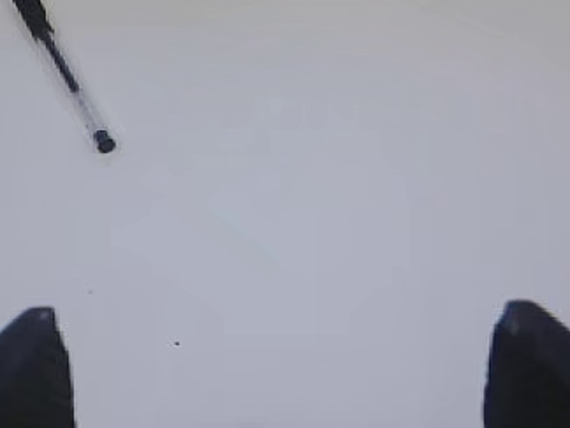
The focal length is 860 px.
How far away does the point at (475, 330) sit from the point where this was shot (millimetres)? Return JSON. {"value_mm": 380}
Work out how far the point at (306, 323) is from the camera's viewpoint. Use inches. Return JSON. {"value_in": 14.7}
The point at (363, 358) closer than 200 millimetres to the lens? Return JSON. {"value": false}
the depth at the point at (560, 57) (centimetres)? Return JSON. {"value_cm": 48.0}
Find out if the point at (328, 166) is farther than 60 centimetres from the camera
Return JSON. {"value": false}
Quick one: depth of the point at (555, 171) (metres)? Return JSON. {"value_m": 0.434}
